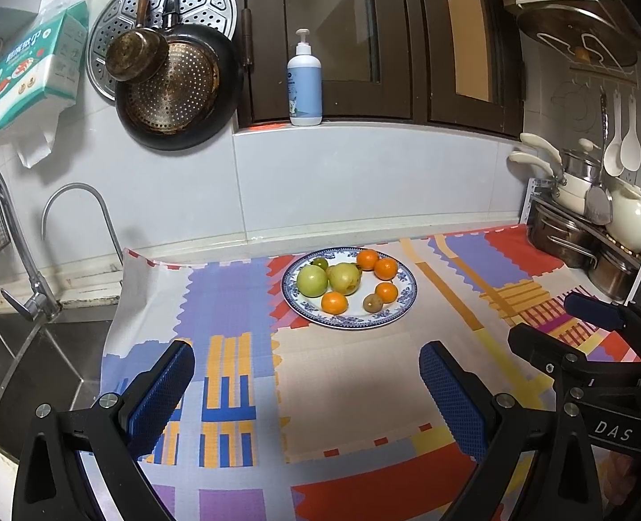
Compute the depth of the soap bottle near (304, 83) in camera coordinates.
Options: 396 mm | 579 mm
396 mm
Compute the depth of the yellow-green pear near (344, 278) in camera coordinates.
Options: 407 mm | 232 mm
407 mm
Compute the depth of the green apple near (312, 280) in camera coordinates.
Options: 241 mm | 410 mm | 697 mm | 142 mm
410 mm
Compute the depth of the brown kiwi near (372, 302) in camera coordinates.
Options: 381 mm | 201 mm | 1366 mm | 722 mm
381 mm
Compute the depth of point (505, 365) in camera coordinates.
Options: 184 mm | 284 mm
284 mm
Compute the depth of point (309, 410) in camera coordinates.
Options: 259 mm | 1099 mm | 679 mm | 420 mm
259 mm
Is it more than 600 mm from the camera to the blue-patterned plate near (403, 306)?
Options: No | Yes
No
Tell me how far it is between point (429, 66) and the soap bottle near (304, 83).
Options: 309 mm | 173 mm
309 mm
